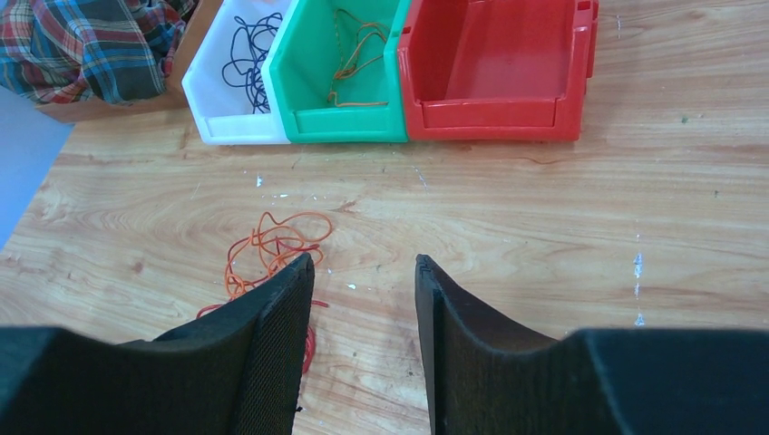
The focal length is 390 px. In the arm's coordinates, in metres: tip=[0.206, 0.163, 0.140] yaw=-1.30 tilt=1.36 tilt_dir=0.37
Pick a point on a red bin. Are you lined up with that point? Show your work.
Red bin: at (495, 54)
Spot straight below the gripper: (456, 330)
Gap right in the picture ≈ 0.055 m
Gap up in the picture ≈ 0.225 m
Picture right, in the arm's axes = (cos(yaw), sin(yaw)) = (cos(-1.30), sin(-1.30)) = (0.267, -0.964)
Picture up, in the arm's axes = (-sin(yaw), cos(yaw)) = (0.964, 0.267)
Move = gap right · picture right + gap up · picture up = 0.055 · (0.267, -0.964) + 0.225 · (0.964, 0.267) = (0.232, 0.007) m
Target = tip + move = (0.206, 0.163) + (0.232, 0.007) = (0.438, 0.170) m
Length of the move = √(0.232² + 0.007²) = 0.232 m
Lined up (within 0.02 m)? 0.232 ≥ 0.02, so no
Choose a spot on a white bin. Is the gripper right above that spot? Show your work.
White bin: at (230, 126)
Spot straight below the gripper: (456, 330)
Gap right in the picture ≈ -0.202 m
Gap up in the picture ≈ 0.207 m
Picture right, in the arm's axes = (cos(yaw), sin(yaw)) = (cos(-1.30), sin(-1.30)) = (0.267, -0.964)
Picture up, in the arm's axes = (-sin(yaw), cos(yaw)) = (0.964, 0.267)
Move = gap right · picture right + gap up · picture up = -0.202 · (0.267, -0.964) + 0.207 · (0.964, 0.267) = (0.146, 0.250) m
Target = tip + move = (0.206, 0.163) + (0.146, 0.250) = (0.352, 0.413) m
Length of the move = √(0.146² + 0.250²) = 0.290 m
Lined up (within 0.02 m)? 0.290 ≥ 0.02, so no
